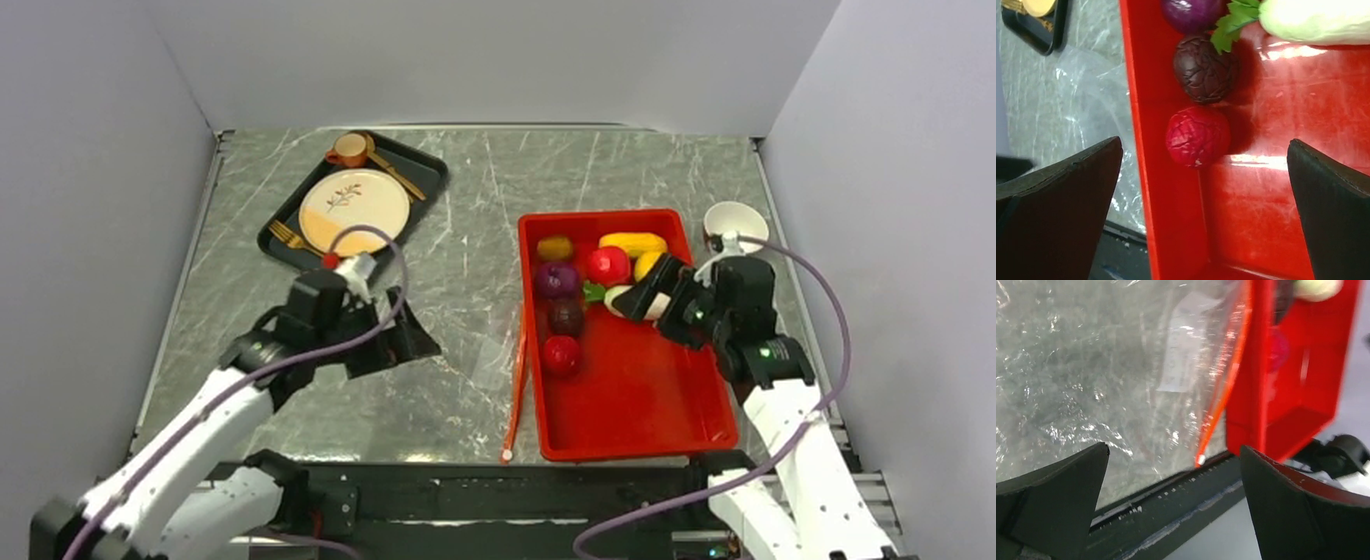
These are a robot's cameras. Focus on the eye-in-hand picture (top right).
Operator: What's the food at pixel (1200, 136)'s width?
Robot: roughly 62 mm
